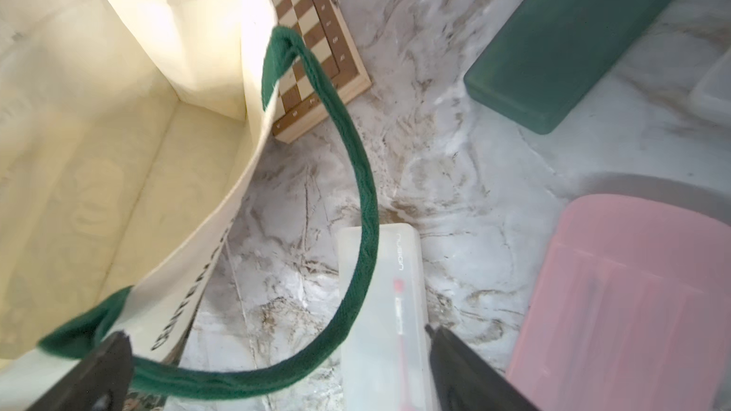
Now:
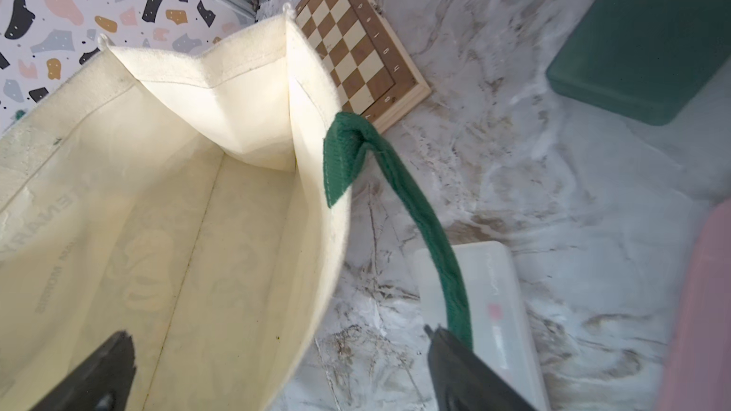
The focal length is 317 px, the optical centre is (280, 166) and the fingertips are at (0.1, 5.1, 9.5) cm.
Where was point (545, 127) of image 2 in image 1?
[459, 127]
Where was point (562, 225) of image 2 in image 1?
[461, 213]
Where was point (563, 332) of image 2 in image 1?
[450, 304]
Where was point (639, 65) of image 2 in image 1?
[532, 80]
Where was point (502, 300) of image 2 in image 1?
[406, 275]
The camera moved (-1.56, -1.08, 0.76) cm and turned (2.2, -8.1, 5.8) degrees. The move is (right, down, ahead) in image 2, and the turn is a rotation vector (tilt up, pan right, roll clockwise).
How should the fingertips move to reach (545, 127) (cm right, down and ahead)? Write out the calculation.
Same point in image 1: (459, 127)
Lens distortion: small
Corrected for the turn = (459, 127) rotated by (-2.2, 8.1, -5.8) degrees = (517, 114)
Shift in x = 517 - 545 = -28 px
Pixels from centre = 517 - 280 = 237 px
Depth = (focal length · move right - pixels from centre · move ahead) / shift = (317 · (-1.56) - 237 · 0.76) / (-28) = (-494.52 - 180.12) / (-28) = -674.64 / (-28) = 24.1 cm
Right of the camera ≈ 20.2 cm
Down from the camera ≈ -2.8 cm
Offset = (right, down, depth) - fingertips = (20.2, -2.8, 24.1) - (0.1, 5.1, 9.5) = (20.1, -7.9, 14.6) cm
Is that point where the fingertips would close? no
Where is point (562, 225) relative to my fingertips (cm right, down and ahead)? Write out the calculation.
Same point in image 1: (461, 213)
Lens distortion: small
Corrected for the turn = (461, 213) rotated by (-2.2, 8.1, -5.8) degrees = (532, 208)
Shift in x = 532 - 562 = -30 px
Pixels from centre = 532 - 280 = 252 px
Depth = (focal length · move right - pixels from centre · move ahead) / shift = (317 · (-1.56) - 252 · 0.76) / (-30) = (-494.52 - 191.52) / (-30) = -686.04 / (-30) = 22.9 cm
Right of the camera ≈ 20.4 cm
Down from the camera ≈ 4.0 cm
Offset = (right, down, depth) - fingertips = (20.4, 4.0, 22.9) - (0.1, 5.1, 9.5) = (20.3, -1.1, 13.4) cm
Is that point where the fingertips would close? no
